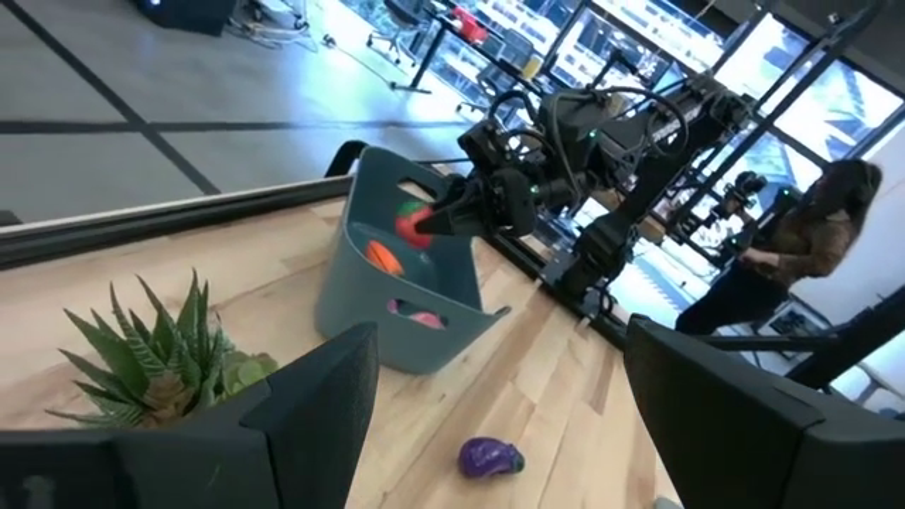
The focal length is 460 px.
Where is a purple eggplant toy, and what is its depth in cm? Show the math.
Position in the image: (491, 457)
Opposite edges: (491, 439), (491, 475)
Size in pixels = 475 − 439 = 36 px
Real size ≈ 3.2 cm
Distance from the camera = focal length × real size / size in pixels = 460 × 3.2 / 36 = 40.9 cm
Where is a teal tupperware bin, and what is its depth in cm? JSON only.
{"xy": [365, 296], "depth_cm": 41.3}
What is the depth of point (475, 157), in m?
0.497
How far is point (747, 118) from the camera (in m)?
0.611
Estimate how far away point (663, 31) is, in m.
4.129
